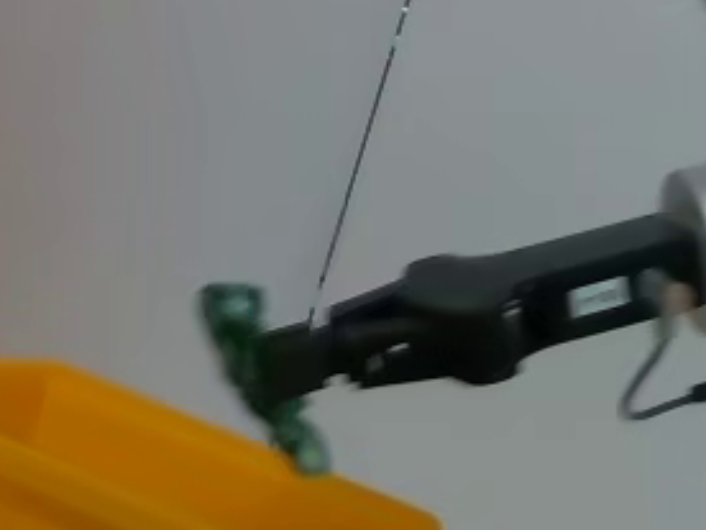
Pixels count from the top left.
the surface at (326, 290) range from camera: 0.944 m
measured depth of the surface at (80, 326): 0.718 m
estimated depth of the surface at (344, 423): 0.938 m
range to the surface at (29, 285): 0.673 m
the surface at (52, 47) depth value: 0.640 m
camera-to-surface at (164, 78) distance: 0.722 m
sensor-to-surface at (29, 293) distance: 0.675 m
